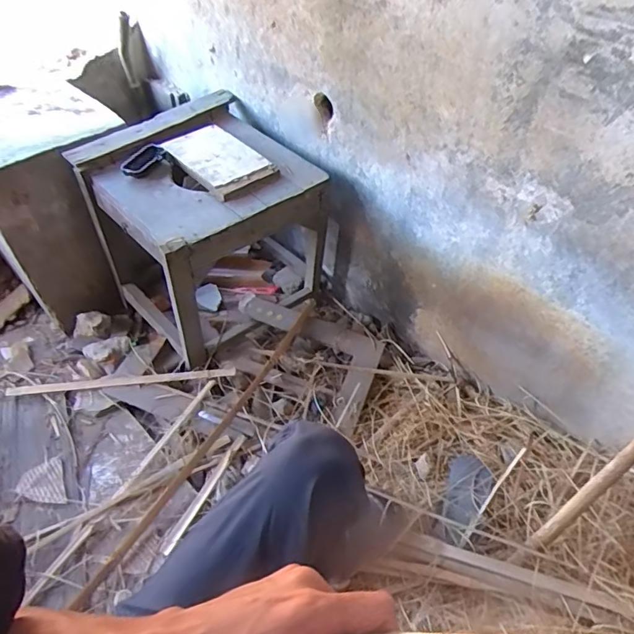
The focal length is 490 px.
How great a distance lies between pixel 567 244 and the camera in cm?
84.6

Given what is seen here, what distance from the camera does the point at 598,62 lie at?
2.179 feet

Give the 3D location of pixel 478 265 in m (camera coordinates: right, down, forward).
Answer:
(0.332, -0.105, 1.006)

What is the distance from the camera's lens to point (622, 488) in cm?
97.3

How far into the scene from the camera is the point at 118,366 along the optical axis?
1.21 meters

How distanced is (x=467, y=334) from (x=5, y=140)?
129.8 centimetres

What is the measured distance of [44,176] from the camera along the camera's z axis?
110.0 cm

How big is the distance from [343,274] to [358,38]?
61.4 centimetres

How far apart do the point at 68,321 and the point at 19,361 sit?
0.15 meters

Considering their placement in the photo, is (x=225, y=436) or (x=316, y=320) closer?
(x=225, y=436)

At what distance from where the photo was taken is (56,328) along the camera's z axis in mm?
1323

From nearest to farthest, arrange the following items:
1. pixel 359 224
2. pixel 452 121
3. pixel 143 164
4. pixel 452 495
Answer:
pixel 452 121 → pixel 452 495 → pixel 143 164 → pixel 359 224

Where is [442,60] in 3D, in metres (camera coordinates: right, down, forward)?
(0.212, -0.431, 0.827)

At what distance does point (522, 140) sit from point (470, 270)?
0.30 meters

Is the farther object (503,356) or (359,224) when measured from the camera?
(359,224)

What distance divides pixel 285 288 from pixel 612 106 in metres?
0.95

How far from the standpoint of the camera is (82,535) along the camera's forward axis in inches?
37.77

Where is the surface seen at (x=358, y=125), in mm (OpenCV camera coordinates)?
(89, -408, 1044)

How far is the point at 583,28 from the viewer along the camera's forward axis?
2.151 ft

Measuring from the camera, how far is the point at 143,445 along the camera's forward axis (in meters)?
1.10

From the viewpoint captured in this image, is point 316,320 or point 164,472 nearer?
point 164,472

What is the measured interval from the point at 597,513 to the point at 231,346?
0.88 metres

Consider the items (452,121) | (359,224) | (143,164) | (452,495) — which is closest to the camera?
(452,121)
